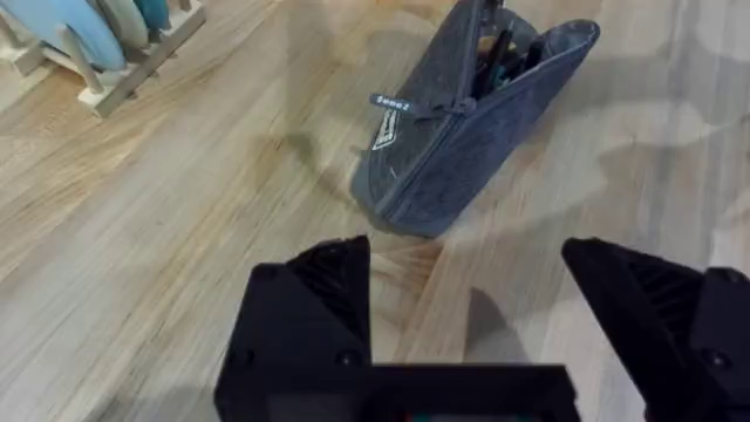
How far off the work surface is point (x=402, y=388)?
19.7 centimeters
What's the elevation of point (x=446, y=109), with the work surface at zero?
8.6 centimeters
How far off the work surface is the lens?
28.1 centimeters
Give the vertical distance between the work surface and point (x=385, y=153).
4.3 centimeters
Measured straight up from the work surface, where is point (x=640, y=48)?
0.0 centimeters
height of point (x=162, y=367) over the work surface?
0.0 centimeters
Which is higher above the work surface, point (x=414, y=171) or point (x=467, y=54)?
Point (x=467, y=54)
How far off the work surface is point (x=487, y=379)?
20.1 centimeters
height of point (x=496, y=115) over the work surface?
8.2 centimeters
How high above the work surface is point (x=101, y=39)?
6.3 centimeters
